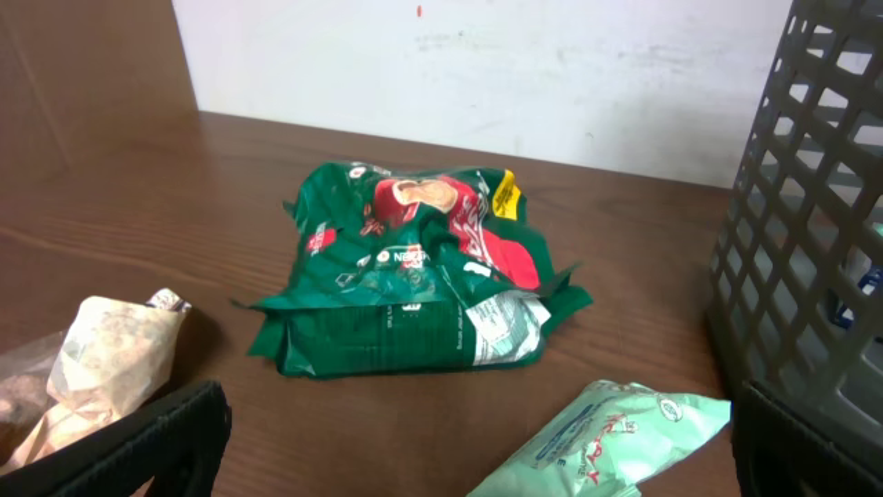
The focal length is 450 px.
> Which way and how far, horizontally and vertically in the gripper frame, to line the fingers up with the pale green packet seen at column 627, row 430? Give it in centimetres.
8.8 cm right, 10.0 cm down.
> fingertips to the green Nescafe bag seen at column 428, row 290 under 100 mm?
No.
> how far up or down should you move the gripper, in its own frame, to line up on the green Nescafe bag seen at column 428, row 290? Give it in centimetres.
7.2 cm down.
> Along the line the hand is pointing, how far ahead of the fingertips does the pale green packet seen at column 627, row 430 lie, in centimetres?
About 8.4 cm.
